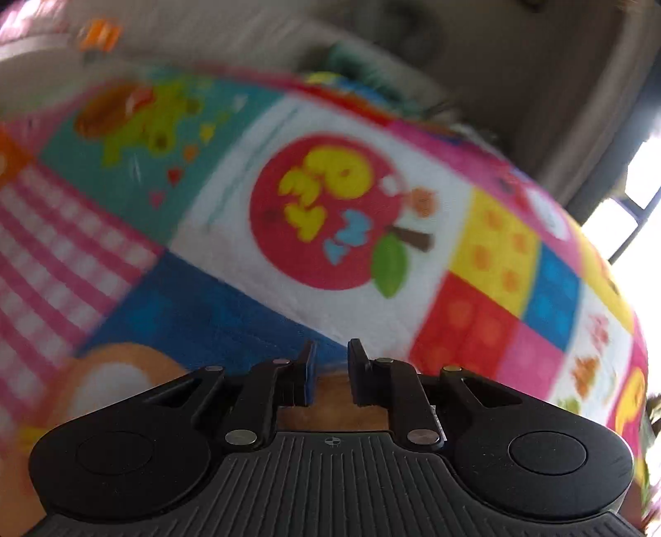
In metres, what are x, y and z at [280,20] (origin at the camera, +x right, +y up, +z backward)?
(-0.153, 0.756, -0.687)

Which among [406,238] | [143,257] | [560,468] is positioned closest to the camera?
[560,468]

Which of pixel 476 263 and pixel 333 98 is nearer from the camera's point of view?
pixel 476 263

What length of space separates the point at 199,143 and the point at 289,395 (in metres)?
0.21

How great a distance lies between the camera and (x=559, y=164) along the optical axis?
0.53 m

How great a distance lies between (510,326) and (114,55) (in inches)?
54.63

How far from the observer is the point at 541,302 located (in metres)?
0.27

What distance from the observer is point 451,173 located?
0.27 m

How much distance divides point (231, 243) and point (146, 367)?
0.350 ft

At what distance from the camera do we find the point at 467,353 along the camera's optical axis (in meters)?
0.24

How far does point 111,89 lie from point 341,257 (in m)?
0.30

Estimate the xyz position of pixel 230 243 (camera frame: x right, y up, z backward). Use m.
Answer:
(-0.073, 0.021, -0.214)

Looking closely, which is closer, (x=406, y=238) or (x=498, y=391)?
(x=498, y=391)

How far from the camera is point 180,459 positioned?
50 millimetres

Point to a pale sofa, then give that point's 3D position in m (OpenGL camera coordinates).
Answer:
(256, 46), at (-0.223, 0.678, -0.722)

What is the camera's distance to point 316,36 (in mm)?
697

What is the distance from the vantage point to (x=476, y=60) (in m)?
0.80

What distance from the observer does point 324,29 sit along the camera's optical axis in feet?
2.31
